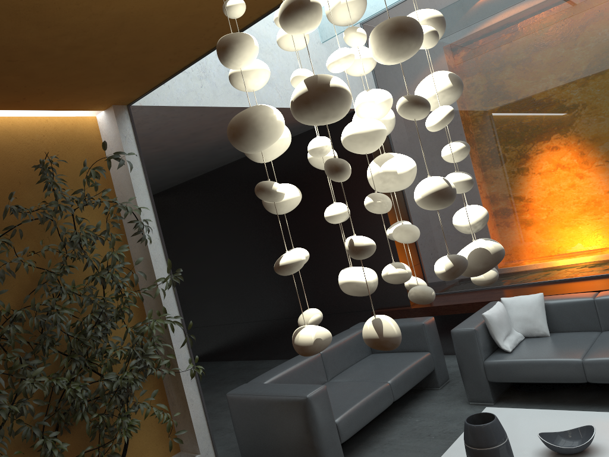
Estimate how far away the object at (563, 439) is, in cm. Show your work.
Edges: (539, 438), (594, 428)
Physical span ≈ 33.0 cm
Span in the image = √((594 − 539)² + (438 − 428)²) = 56 px
Focal length ≈ 530 px
Depth = focal length × physical span ÷ span in the image = 530 × 33.0 ÷ 56 = 312.3 cm
